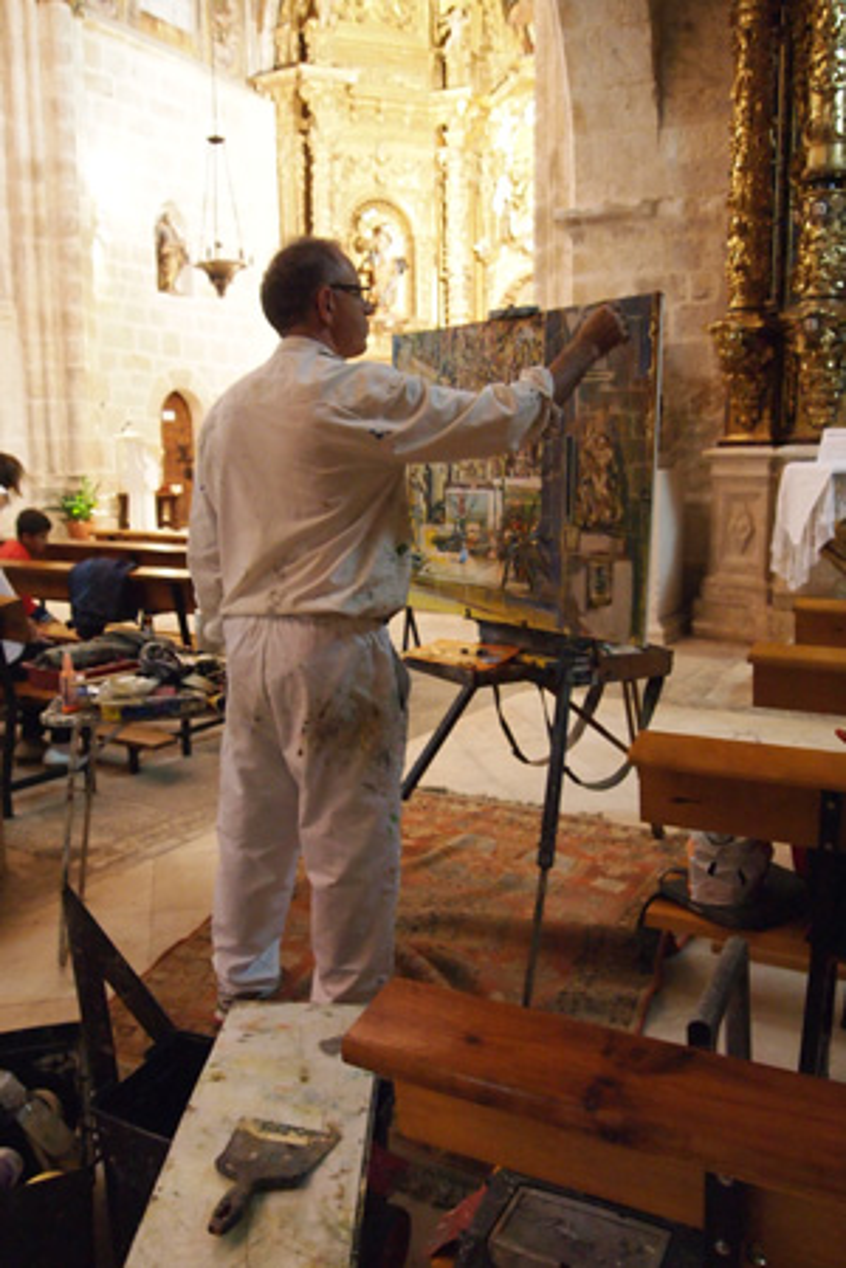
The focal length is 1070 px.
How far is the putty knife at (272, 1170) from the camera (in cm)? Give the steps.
Edge pixels: (209, 1220), (340, 1136)
Real span across the line of sight ≈ 20.1 cm
Span in pixels = √((340 - 209)² + (1220 - 1136)²) = 156 px
Distance from the camera = focal length · real span / span in pixels = 1070 · 20.1 / 156 = 137.9 cm
